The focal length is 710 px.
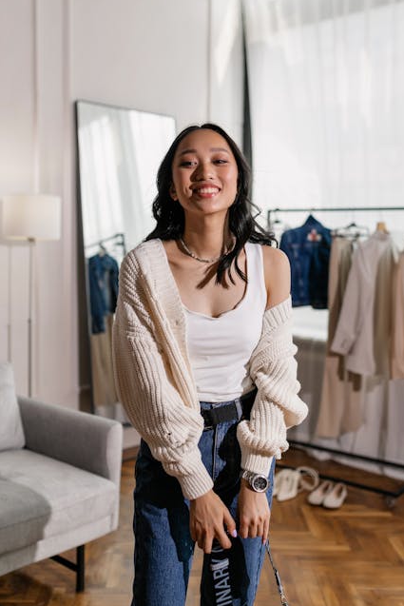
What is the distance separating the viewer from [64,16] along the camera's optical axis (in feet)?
12.9

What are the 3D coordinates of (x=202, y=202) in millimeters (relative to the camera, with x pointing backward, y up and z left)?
(-1554, 222, -2)

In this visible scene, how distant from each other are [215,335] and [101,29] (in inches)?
123

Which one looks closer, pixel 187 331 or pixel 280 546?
pixel 187 331

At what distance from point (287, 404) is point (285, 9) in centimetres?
376

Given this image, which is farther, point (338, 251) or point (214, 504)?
point (338, 251)

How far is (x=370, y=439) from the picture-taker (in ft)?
14.2

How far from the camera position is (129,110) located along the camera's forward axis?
4278 mm

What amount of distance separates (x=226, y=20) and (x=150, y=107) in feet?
3.14

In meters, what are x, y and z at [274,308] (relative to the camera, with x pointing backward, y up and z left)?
(-1.64, -0.01, -0.17)

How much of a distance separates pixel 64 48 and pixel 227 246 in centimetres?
274

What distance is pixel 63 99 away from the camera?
13.0 ft

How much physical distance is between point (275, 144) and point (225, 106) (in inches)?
18.0

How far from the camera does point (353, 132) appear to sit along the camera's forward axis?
4324 mm

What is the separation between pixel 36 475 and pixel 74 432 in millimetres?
248

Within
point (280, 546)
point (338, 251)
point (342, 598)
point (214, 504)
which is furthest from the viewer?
point (338, 251)

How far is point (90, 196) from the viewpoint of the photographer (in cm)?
412

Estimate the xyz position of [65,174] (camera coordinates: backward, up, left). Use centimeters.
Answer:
(-403, 73, 78)

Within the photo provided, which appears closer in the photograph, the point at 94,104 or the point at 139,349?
the point at 139,349

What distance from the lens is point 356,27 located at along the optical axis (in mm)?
4261

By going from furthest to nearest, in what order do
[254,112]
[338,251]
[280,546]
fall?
[254,112] > [338,251] > [280,546]

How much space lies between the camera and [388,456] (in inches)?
168

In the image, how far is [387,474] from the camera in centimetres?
417
